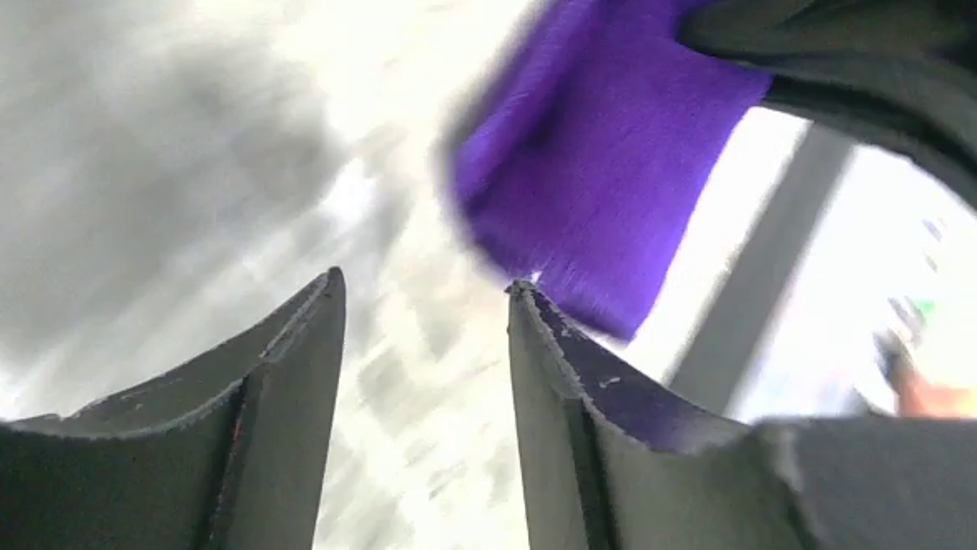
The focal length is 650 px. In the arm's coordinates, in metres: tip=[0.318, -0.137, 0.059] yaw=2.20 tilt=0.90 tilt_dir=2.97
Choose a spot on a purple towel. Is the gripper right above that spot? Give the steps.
Purple towel: pixel (594, 145)
Where the gripper would land: (314, 237)
Offset right in the picture ≈ 0.074 m
Offset up in the picture ≈ 0.024 m
Picture right, in the arm's axes = (cos(yaw), sin(yaw)) = (cos(2.20), sin(2.20)) = (-0.589, 0.808)
Picture up, in the arm's axes = (-sin(yaw), cos(yaw)) = (-0.808, -0.589)
Move = offset right × picture right + offset up × picture up = 0.074 × (-0.589, 0.808) + 0.024 × (-0.808, -0.589) = (-0.063, 0.046) m
New position = tip + move = (0.318, -0.137) + (-0.063, 0.046) = (0.255, -0.091) m
Length of the move = √((-0.063)² + 0.046²) = 0.078 m
Lined up (within 0.02 m)? 0.078 ≥ 0.02, so no
